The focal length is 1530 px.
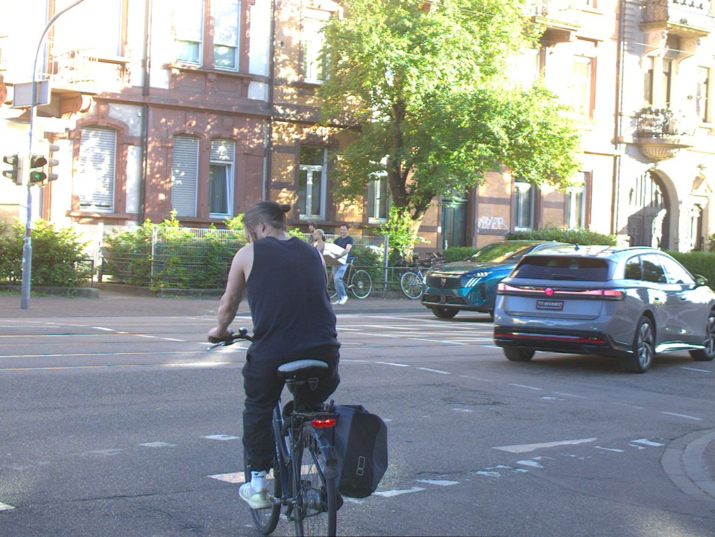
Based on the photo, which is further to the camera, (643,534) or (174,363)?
(174,363)

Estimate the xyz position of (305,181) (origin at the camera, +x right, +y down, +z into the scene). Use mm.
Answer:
(-1395, -2305, 40898)

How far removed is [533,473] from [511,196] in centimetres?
3589

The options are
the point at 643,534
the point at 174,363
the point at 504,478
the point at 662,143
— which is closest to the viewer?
the point at 643,534

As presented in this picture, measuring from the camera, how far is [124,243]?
34565mm

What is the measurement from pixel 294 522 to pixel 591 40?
140 ft

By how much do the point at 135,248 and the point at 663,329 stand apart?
17.6 meters

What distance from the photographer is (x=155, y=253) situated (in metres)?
34.0

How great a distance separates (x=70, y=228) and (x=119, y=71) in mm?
6068

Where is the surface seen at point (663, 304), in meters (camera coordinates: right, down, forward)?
(3.84, 0.44, 19.20)

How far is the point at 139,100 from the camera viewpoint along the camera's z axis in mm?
37230

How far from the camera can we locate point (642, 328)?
18.3 m

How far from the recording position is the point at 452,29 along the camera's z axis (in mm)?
36640

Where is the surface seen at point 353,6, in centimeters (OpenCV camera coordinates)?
(-12, -709, 4181)

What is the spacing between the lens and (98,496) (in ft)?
29.3

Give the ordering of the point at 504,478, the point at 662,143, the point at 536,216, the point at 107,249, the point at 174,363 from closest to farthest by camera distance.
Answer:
the point at 504,478, the point at 174,363, the point at 107,249, the point at 536,216, the point at 662,143

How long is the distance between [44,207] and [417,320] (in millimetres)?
9562

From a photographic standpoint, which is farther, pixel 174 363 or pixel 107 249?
pixel 107 249

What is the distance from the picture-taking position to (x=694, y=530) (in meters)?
9.11

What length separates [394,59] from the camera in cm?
3613

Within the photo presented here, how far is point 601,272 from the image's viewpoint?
1814 cm

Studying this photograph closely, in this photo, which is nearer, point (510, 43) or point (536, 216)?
point (510, 43)

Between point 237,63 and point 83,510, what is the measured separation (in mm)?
31602
